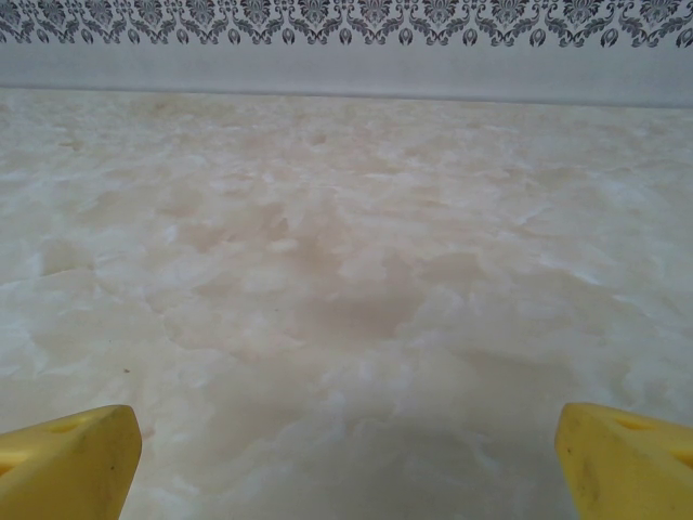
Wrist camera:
closer one (the spot at (561, 222), the spot at (66, 459)) = spot at (66, 459)
the spot at (386, 70) depth beyond the spot at (391, 205) (m) = 0.14
the spot at (598, 387) z-depth (m) = 0.19
the spot at (288, 467) camera range (m) = 0.17
spatial distance the spot at (66, 459) to the spot at (391, 205) (m) = 0.24
the spot at (262, 126) camera distance (m) = 0.38
